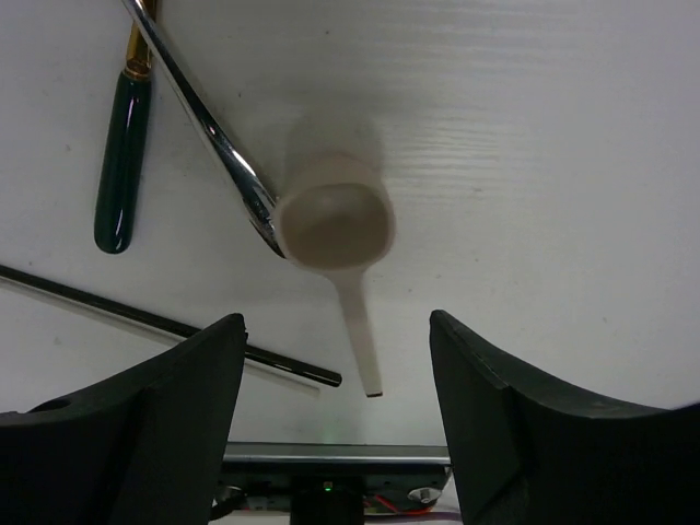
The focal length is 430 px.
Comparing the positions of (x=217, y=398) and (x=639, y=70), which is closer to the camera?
(x=217, y=398)

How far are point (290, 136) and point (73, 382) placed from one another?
22.4 centimetres

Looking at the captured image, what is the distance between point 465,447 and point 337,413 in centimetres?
21.6

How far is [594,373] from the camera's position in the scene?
0.918ft

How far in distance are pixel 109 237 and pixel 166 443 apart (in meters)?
0.132

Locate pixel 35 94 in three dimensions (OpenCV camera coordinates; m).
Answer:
(-0.114, -0.062, 0.154)

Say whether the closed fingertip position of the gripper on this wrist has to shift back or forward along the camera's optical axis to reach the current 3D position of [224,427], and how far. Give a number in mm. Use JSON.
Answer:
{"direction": "back", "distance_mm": 25}

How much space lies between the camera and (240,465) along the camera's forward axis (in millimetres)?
348

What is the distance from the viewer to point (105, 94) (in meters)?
0.155

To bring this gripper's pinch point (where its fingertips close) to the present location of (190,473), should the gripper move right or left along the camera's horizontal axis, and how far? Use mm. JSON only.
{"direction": "left", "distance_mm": 31}

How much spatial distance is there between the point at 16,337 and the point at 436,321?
0.243 metres

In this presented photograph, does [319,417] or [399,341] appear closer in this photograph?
[399,341]

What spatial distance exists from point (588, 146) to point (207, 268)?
0.179 metres

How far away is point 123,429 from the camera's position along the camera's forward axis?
6.9 centimetres

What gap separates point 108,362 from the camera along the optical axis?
10.25 inches

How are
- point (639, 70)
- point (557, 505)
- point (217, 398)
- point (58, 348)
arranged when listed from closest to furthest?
point (557, 505) → point (217, 398) → point (639, 70) → point (58, 348)

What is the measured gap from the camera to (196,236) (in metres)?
0.199

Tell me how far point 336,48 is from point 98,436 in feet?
0.440

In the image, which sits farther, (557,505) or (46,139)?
(46,139)

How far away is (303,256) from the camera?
17.8 cm

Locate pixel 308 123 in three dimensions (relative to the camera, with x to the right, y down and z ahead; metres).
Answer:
(-0.016, -0.054, 0.164)

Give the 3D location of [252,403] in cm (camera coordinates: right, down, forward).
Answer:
(-6.8, 9.4, 29.4)

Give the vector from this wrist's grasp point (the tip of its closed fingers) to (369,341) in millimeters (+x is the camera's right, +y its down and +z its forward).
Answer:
(15, 25, 103)

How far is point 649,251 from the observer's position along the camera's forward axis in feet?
0.691

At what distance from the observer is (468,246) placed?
0.677 feet

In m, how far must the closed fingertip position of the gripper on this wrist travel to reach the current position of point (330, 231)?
0.046

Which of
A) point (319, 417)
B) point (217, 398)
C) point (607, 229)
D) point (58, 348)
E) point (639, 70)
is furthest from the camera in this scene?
point (319, 417)
